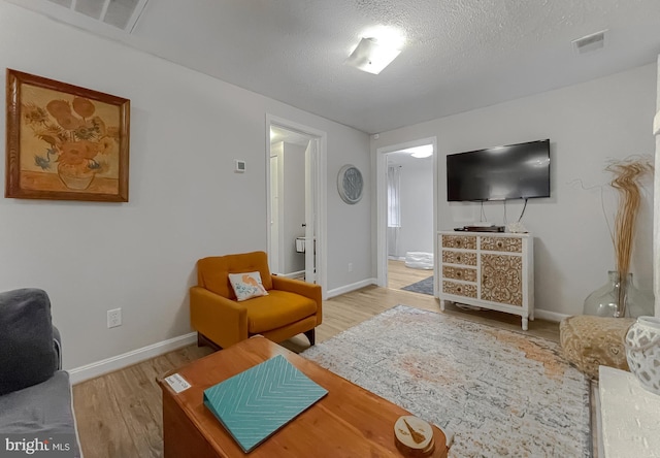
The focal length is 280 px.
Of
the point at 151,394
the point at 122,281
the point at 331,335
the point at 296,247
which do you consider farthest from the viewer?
the point at 296,247

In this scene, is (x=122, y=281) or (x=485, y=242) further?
(x=485, y=242)

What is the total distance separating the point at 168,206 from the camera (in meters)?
2.30

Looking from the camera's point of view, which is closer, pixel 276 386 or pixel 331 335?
pixel 276 386

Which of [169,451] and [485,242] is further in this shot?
[485,242]

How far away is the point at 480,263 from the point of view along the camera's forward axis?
2.99 m

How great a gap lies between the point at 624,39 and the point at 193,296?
380 centimetres

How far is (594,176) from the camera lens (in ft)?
8.84

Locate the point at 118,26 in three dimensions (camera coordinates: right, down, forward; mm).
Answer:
(-1415, -1353, 1869)

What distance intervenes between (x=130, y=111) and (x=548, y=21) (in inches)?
117

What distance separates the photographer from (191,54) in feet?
7.20

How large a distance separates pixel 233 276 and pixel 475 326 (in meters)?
2.37

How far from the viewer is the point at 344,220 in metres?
4.00

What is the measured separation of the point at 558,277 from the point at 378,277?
2198 millimetres

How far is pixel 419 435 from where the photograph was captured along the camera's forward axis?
836mm

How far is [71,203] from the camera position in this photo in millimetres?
1873

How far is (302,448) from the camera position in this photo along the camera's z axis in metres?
0.85

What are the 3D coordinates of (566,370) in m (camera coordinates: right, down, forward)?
(1.66, 0.99, 1.96)

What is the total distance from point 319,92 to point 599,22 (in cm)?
216

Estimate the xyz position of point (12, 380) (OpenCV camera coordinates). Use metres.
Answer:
(-1.16, 0.55, 1.02)

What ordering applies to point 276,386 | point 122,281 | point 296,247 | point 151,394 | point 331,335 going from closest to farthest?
point 276,386
point 151,394
point 122,281
point 331,335
point 296,247

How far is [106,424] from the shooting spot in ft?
4.94

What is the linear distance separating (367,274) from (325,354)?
2.28 metres
